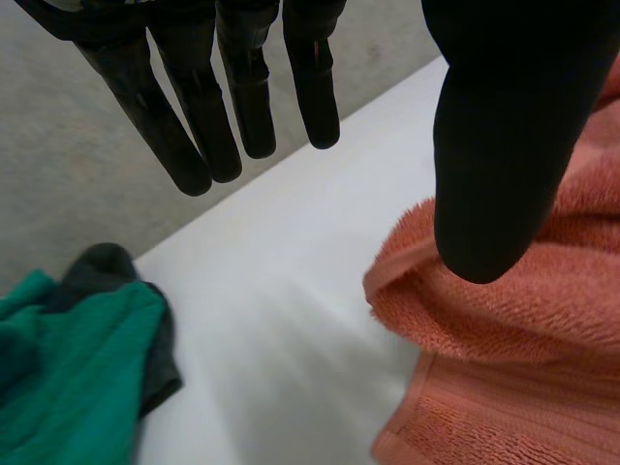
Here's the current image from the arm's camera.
The distance from the camera to the surface at (39, 84) is 14 in.
From the lens, the surface at (73, 346) is about 12 in away.
The 3D distance between the surface at (36, 87) and the surface at (28, 116) comes to 1 in.
In the real scene, the surface at (73, 346) and the surface at (39, 84) are separated by 10 in, point to point.
The surface at (36, 87) lies at roughly 14 in from the camera.
From the lens, the surface at (42, 154) is about 15 in away.
Looking through the camera, the surface at (28, 116) is about 14 in away.
Taking depth into account, the surface at (42, 154) and the surface at (35, 48) are 4 in apart.
